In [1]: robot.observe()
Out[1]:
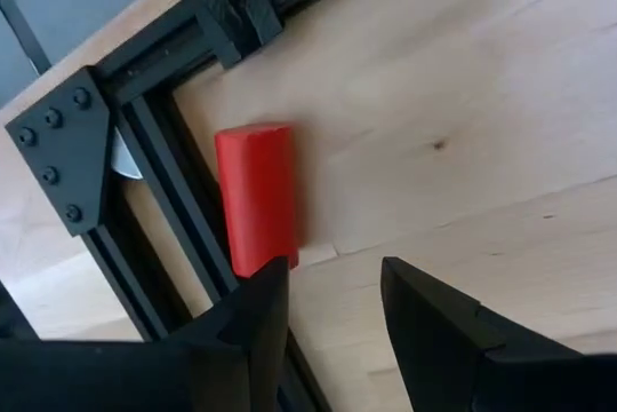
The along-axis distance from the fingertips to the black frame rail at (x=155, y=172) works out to 5.9 cm.
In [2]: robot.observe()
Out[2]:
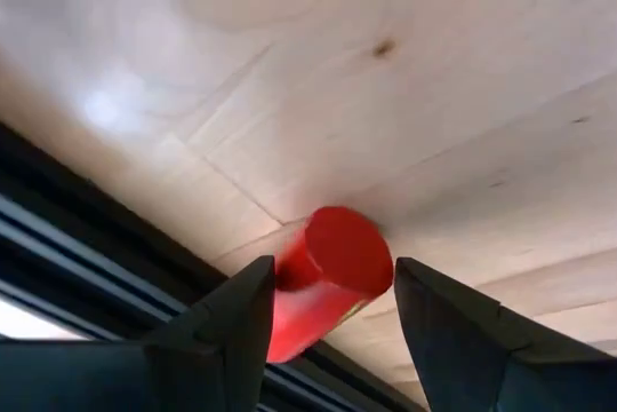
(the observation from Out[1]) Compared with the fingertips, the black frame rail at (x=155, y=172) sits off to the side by 6.9 cm to the left.
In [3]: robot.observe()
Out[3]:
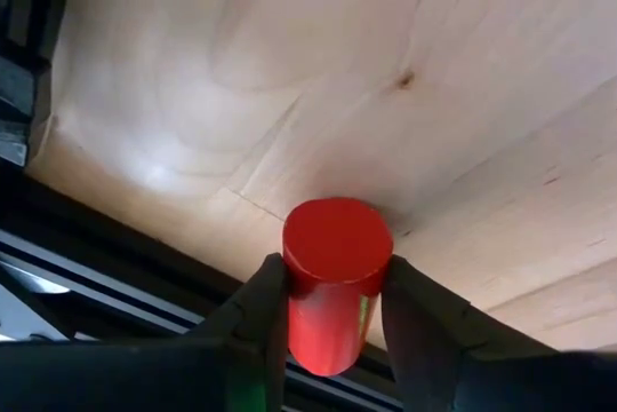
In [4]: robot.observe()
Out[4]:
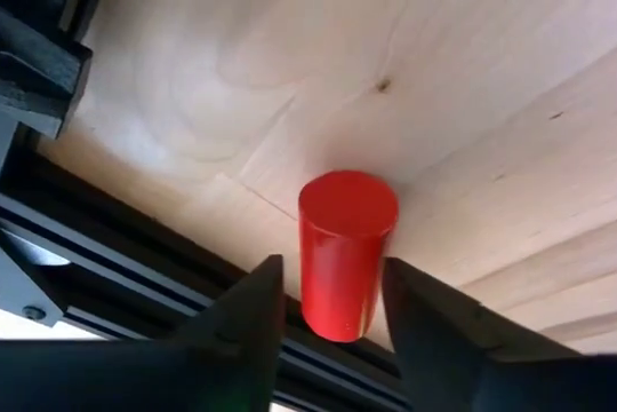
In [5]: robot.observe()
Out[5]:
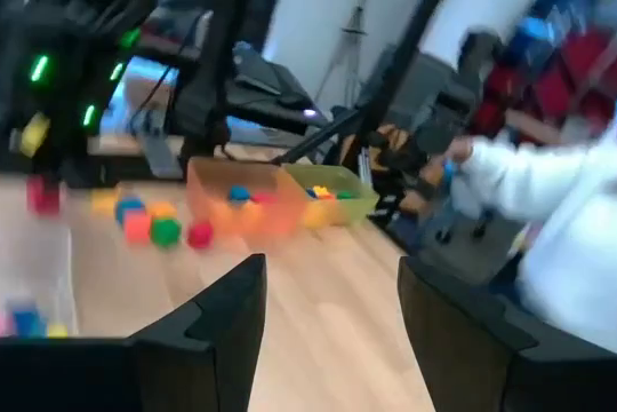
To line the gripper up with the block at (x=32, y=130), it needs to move 27.0 cm to the left.
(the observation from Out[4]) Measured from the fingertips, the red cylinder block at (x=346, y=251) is 1.2 cm away.
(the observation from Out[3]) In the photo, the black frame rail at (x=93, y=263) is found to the left of the gripper.
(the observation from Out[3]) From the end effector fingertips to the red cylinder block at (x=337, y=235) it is 1.5 cm.
